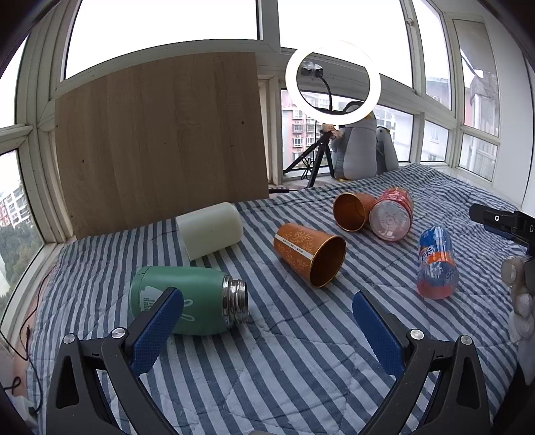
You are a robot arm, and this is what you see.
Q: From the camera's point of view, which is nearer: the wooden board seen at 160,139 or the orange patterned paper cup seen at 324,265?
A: Measured from the camera, the closer of the wooden board seen at 160,139 and the orange patterned paper cup seen at 324,265 is the orange patterned paper cup.
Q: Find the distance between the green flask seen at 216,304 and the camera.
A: The green flask seen at 216,304 is at a depth of 17.8 cm.
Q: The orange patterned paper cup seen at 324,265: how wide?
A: Edge to edge, the orange patterned paper cup seen at 324,265 spans 6.0 cm.
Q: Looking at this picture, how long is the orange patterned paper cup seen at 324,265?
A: Based on the photo, the length of the orange patterned paper cup seen at 324,265 is estimated at 10.1 cm.
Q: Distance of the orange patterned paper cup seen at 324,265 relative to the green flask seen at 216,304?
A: The orange patterned paper cup seen at 324,265 lies at a distance from the green flask seen at 216,304 of about 16.5 cm.
